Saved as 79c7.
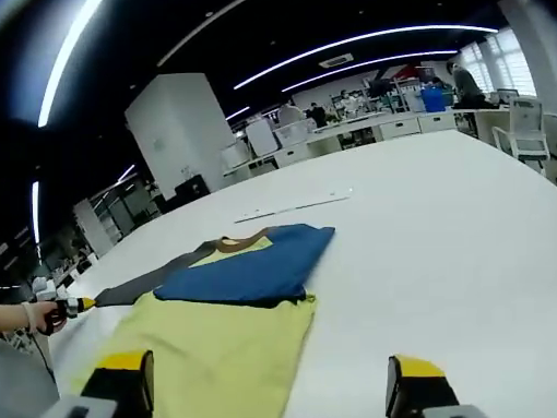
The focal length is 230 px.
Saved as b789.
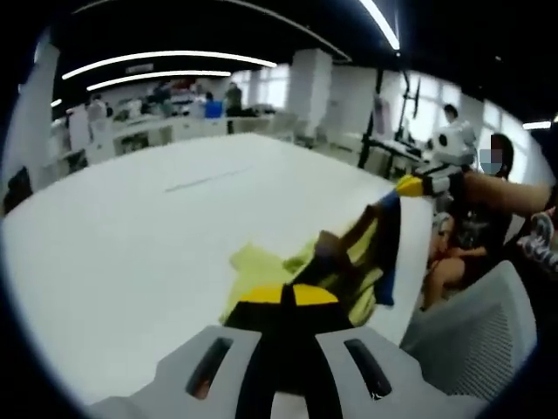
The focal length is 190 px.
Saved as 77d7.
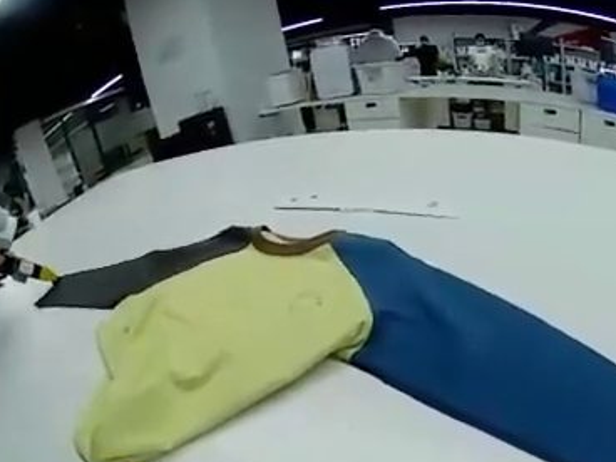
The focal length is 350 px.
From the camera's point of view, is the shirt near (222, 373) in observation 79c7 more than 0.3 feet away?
yes
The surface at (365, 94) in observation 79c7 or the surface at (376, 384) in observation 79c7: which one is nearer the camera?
The surface at (376, 384) in observation 79c7 is closer to the camera.
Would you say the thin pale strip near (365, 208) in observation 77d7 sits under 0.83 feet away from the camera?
no
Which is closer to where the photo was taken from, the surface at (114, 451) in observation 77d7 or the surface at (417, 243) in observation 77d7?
The surface at (114, 451) in observation 77d7, it seems.
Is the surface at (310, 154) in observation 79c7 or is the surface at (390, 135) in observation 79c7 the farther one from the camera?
The more distant is the surface at (310, 154) in observation 79c7.
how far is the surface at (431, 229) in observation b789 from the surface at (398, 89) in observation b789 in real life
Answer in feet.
My estimate is 15.2 feet.
